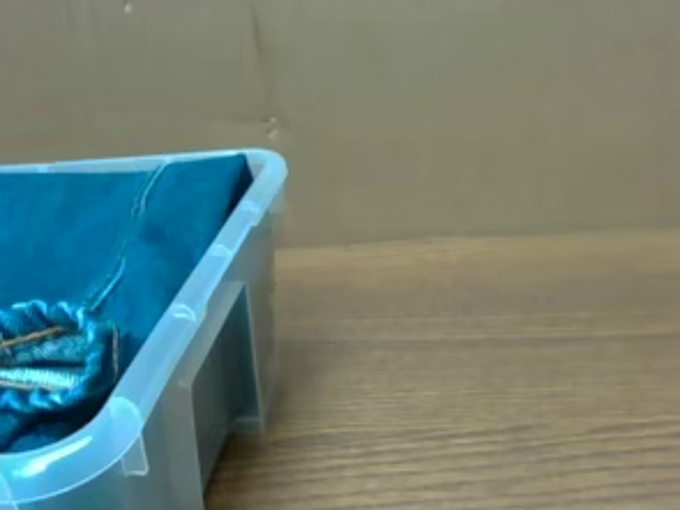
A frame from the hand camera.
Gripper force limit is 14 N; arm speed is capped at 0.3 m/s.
1. In this photo, does the point at [582, 282] lie less than 300 mm from the point the shot was taken from?
no
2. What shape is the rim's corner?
Rounded
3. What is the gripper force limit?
14 N
4. distance camera the point at [70, 444]
Give it in mm.
approximately 198 mm
5. Compute the depth of the brown cardboard wall near [653, 28] in camera coordinates. Give it in mm.
approximately 569 mm
6. From the viewpoint of this shot, is the tub near [144, 423] under 160 mm away?
no
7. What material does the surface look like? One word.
Wood
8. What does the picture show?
A clear plastic tub holding blue fabric sits on a wood-grain surface in front of a plain brown backdrop.
